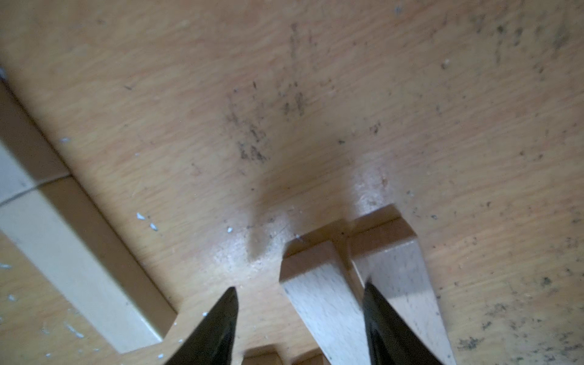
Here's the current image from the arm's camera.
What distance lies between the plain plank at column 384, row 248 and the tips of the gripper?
About 4.6cm.
